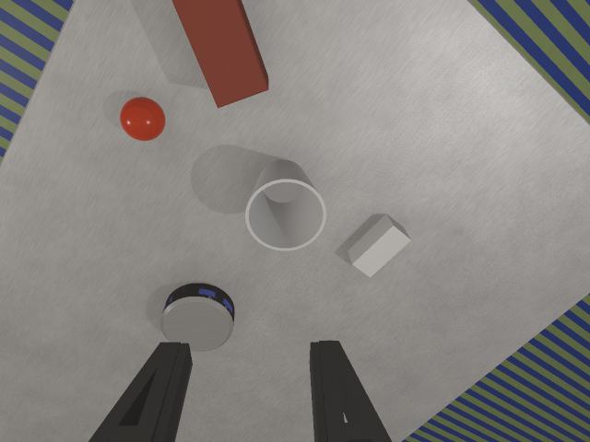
Q1. How far from the camera would you say the ball at 142,119 is?
A1. Around 362mm.

Q2. Roughly how much farther back than the block at 224,48 is the can at 198,317?
A2. Roughly 164mm.

Q3. How far away does the cup at 285,208 sit from the point where this was shot?
A3. It's 439mm away.

Q4. What is the depth value of point 353,96?
A4. The camera is 403mm from point 353,96.

Q5. I want to know how far point 171,318 is from the camera.
A5. 473mm or so.

Q6. I need to know: is point 134,47 nearer the camera than point 381,265 is? Yes or no?
A6. yes

